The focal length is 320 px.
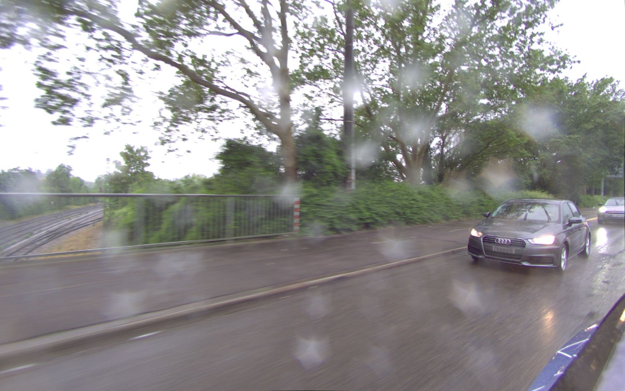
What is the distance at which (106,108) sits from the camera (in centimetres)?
1366

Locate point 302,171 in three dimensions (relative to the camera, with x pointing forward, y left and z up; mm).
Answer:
(11954, 223, 704)

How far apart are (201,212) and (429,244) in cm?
618

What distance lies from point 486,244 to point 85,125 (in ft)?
43.2

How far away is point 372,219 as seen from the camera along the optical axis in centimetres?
1143

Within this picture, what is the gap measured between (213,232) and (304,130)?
16.2 feet

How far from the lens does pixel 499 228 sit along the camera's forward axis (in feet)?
21.5

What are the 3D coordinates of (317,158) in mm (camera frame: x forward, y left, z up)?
(11005, -321, 1078)

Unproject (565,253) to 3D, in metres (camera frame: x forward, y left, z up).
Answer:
(6.03, -4.80, -1.10)

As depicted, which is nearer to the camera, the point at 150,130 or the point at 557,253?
the point at 557,253

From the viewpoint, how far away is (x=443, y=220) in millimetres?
15240

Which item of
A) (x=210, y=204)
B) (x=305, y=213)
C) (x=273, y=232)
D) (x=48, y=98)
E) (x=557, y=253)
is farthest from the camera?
(x=48, y=98)

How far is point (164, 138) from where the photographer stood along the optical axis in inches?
612

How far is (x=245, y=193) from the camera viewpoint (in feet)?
31.8

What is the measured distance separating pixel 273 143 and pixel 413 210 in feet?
21.4

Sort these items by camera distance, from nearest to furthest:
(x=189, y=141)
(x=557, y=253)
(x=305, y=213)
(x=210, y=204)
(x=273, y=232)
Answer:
(x=557, y=253), (x=210, y=204), (x=273, y=232), (x=305, y=213), (x=189, y=141)

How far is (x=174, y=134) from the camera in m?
15.5

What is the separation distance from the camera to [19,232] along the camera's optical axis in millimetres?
5510

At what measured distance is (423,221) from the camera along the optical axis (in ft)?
46.7

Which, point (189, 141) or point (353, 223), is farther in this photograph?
point (189, 141)

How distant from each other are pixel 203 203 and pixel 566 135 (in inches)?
1478

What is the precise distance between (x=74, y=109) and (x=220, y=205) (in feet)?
27.2

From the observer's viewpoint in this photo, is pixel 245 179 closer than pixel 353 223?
Yes
